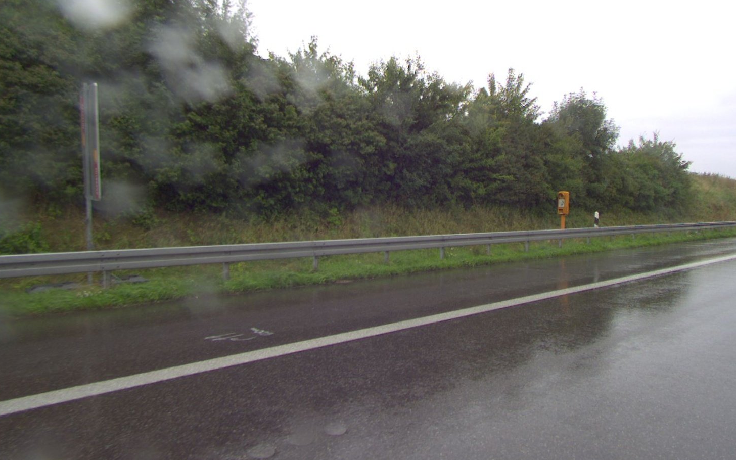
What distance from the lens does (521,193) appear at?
21.9 meters

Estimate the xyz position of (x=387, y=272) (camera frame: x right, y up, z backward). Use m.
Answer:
(0.43, -0.90, -11.12)

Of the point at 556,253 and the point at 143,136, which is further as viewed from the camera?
the point at 556,253

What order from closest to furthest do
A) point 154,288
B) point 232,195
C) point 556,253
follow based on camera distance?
point 154,288 → point 232,195 → point 556,253

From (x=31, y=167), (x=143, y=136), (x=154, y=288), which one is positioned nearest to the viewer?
(x=154, y=288)

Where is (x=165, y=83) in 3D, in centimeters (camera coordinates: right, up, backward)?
(-504, 351, -1230)

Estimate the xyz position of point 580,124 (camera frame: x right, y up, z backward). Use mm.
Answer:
(11156, 5369, -26171)

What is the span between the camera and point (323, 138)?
14623 mm

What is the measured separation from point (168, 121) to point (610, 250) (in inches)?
603

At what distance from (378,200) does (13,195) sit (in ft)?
33.8

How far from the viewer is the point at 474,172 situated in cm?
2086

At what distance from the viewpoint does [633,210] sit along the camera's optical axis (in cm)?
2844

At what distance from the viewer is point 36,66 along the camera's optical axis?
10.7 metres

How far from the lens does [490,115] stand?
2253cm

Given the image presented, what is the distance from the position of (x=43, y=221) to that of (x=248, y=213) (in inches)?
192

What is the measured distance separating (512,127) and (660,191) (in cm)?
1410

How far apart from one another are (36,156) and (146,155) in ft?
7.46

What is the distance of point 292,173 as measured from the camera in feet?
46.6

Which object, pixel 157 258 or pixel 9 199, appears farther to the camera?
pixel 9 199

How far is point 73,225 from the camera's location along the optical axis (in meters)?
11.2

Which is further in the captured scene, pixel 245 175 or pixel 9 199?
pixel 245 175

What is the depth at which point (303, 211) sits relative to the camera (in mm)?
15258

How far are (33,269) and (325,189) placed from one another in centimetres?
1023
